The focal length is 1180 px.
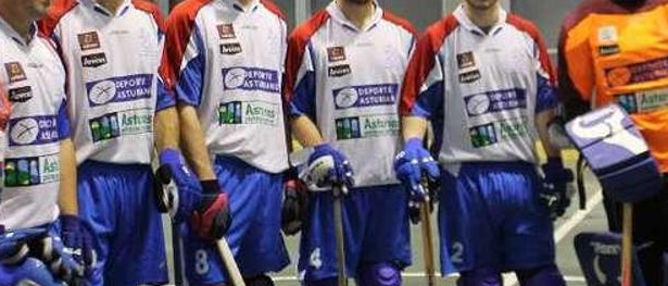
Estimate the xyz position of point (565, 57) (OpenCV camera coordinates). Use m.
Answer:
(0.81, -0.30, 4.10)

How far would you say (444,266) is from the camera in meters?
4.23

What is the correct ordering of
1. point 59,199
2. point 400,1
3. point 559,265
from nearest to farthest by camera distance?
point 59,199
point 559,265
point 400,1

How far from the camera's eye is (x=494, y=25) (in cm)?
421

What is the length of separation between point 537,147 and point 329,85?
794mm

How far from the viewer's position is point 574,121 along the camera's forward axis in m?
3.72

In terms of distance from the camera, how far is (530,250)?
4.06 m

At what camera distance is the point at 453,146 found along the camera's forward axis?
4225mm

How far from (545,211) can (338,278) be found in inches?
30.1

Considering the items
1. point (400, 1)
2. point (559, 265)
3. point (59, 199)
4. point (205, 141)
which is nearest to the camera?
point (59, 199)

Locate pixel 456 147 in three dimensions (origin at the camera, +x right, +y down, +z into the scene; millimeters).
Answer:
(438, 16, 4213)

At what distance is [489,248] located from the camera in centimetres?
412

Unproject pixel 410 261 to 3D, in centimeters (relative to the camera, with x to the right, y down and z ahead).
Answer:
(28, 44, 442)

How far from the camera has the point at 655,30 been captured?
3.92m

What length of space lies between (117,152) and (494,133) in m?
1.30

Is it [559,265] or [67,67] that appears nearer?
[67,67]

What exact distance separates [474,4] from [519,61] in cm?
26

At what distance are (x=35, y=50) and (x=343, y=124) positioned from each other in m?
1.31

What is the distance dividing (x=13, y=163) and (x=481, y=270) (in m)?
1.66

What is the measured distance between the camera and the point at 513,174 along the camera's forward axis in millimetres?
4106

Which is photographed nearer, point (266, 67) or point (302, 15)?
point (266, 67)

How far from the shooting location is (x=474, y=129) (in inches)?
164

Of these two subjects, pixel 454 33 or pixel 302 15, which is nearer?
pixel 454 33
